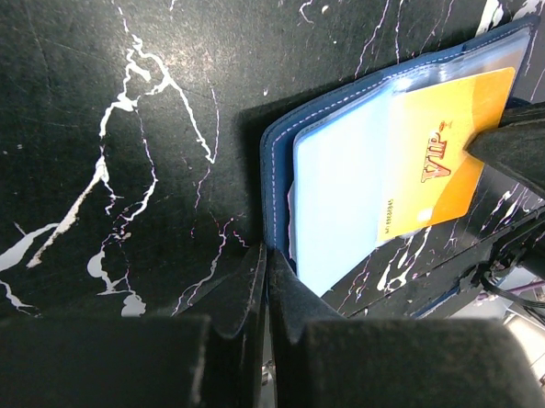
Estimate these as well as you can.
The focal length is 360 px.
The actual distance between the spot at pixel [137, 12] and the spot at pixel [433, 29] is close to 11cm.
The distance from the camera to the spot at pixel [137, 12] is 8cm.
Between the spot at pixel [86, 168] and the spot at pixel [433, 29], the more distant from the lens is the spot at pixel [433, 29].
